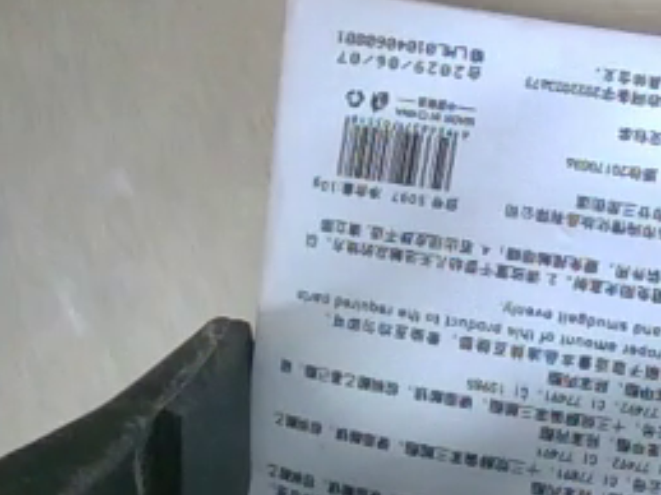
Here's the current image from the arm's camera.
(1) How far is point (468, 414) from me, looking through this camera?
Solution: 137 mm.
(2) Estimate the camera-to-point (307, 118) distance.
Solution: 140 mm.
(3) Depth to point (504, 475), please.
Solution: 136 mm.
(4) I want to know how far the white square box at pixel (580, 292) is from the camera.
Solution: 132 mm.
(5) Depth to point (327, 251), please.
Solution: 141 mm.
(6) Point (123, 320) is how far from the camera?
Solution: 177 mm.
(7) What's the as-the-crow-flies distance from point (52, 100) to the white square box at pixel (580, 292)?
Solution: 87 mm.
